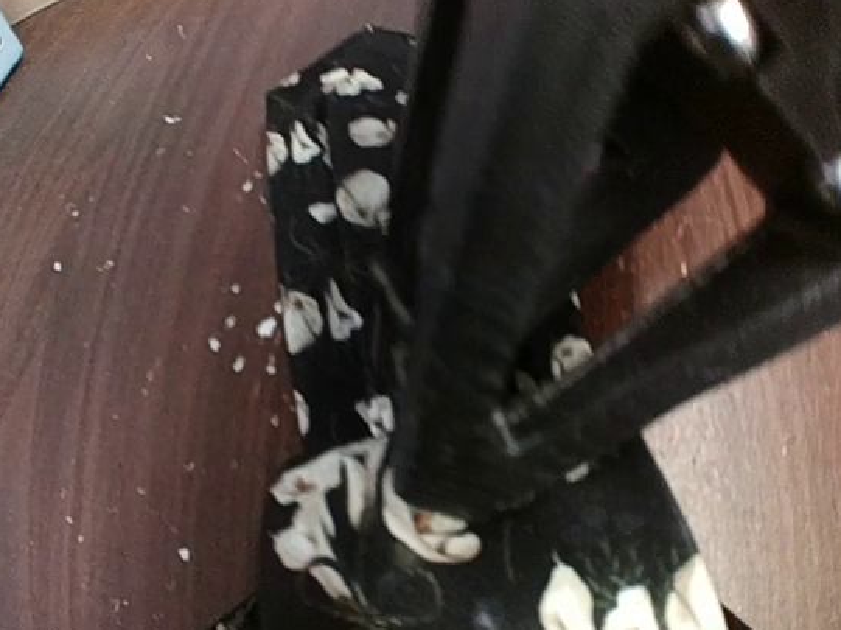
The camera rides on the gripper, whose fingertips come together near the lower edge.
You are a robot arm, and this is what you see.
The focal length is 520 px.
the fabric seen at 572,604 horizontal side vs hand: right
